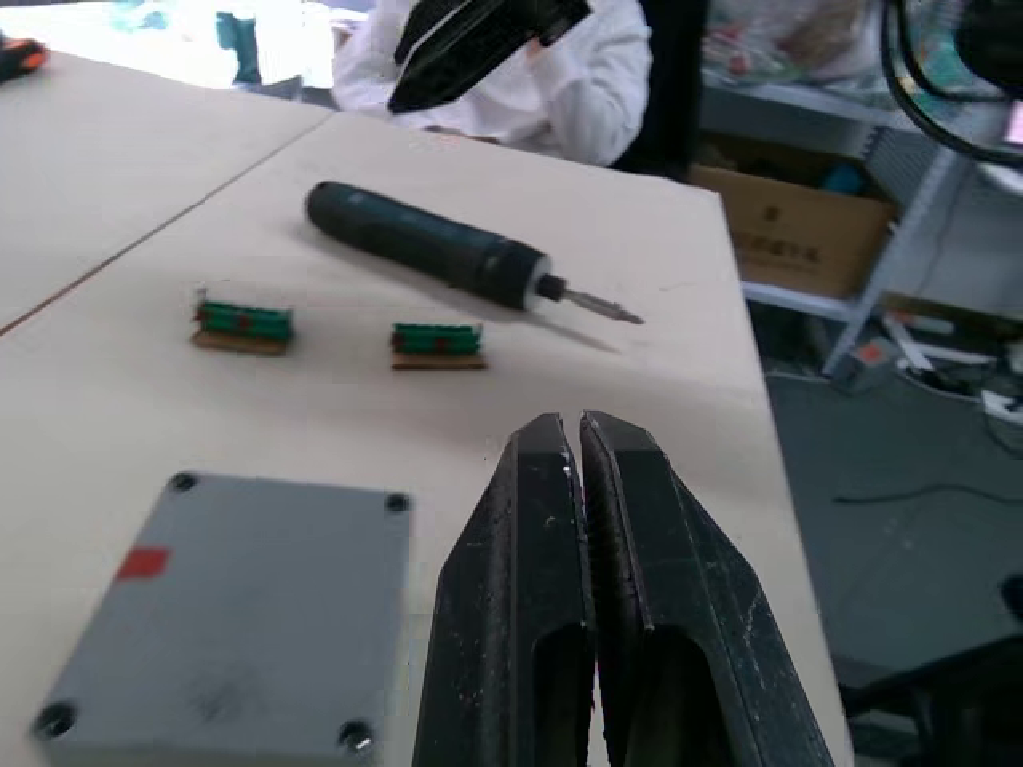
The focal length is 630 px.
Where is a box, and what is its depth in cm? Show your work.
Position in the image: (240, 615)
Endpoints: (92, 617), (403, 641)
Size in pixels = √((403 − 92)² + (641 − 617)²) = 312 px
True size ≈ 7.4 cm
Distance = focal length × true size / size in pixels = 630 × 7.4 / 312 = 14.9 cm
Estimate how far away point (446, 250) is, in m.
0.387
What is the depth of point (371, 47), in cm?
92.9
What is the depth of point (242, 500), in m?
0.183
